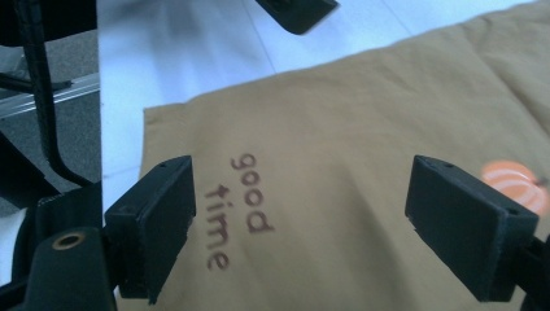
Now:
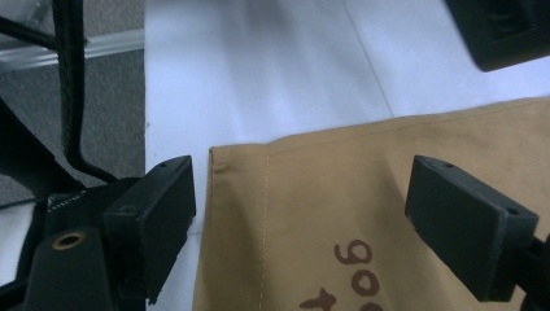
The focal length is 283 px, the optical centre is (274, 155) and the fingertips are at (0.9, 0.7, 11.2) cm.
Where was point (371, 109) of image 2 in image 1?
[259, 70]
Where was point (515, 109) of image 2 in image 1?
[355, 57]
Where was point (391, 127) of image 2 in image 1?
[273, 80]
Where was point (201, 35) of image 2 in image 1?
[139, 43]
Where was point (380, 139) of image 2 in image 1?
[266, 88]
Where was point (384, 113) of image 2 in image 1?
[269, 71]
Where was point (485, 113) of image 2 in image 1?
[337, 63]
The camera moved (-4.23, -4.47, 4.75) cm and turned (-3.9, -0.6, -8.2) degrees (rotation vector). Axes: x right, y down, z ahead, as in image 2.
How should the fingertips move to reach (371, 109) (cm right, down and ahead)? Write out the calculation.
Same point in image 1: (259, 70)
Lens distortion: small
Corrected for the turn = (259, 70) rotated by (3.9, 0.6, 8.2) degrees = (276, 48)
Disparity in x = 276 - 371 = -95 px
Pixels from centre = 276 - 274 = 2 px
Depth = (focal length · move right - pixels from centre · move ahead) / disparity = (283 · (-4.23) - 2 · 4.75) / (-95) = (-1197.09 - 9.5) / (-95) = -1206.59 / (-95) = 12.7 cm
Right of the camera = (x - centre x) · depth / focal length = (371 - 274) · 12.7 / 283 = 4.4 cm
Down from the camera = (y - centre y) · depth / focal length = (109 - 155) · 12.7 / 283 = -2.1 cm
From the fingertips = (right, down, depth) - fingertips = (4.4, -2.1, 12.7) - (0.9, 0.7, 11.2) = (3.5, -2.8, 1.5) cm
Is that point where the fingertips would close? no
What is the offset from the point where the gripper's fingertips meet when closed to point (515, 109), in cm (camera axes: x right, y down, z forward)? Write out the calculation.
Same point in image 1: (355, 57)
Lens distortion: small
Corrected for the turn = (355, 57) rotated by (3.9, 0.6, 8.2) degrees = (375, 48)
Disparity in x = 375 - 515 = -140 px
Pixels from centre = 375 - 274 = 101 px
Depth = (focal length · move right - pixels from centre · move ahead) / disparity = (283 · (-4.23) - 101 · 4.75) / (-140) = (-1197.09 - 479.75) / (-140) = -1676.84 / (-140) = 12.0 cm
Right of the camera = (x - centre x) · depth / focal length = (515 - 274) · 12.0 / 283 = 10.2 cm
Down from the camera = (y - centre y) · depth / focal length = (109 - 155) · 12.0 / 283 = -2.0 cm
From the fingertips = (right, down, depth) - fingertips = (10.2, -2.0, 12.0) - (0.9, 0.7, 11.2) = (9.3, -2.7, 0.8) cm
Is that point where the fingertips would close? no
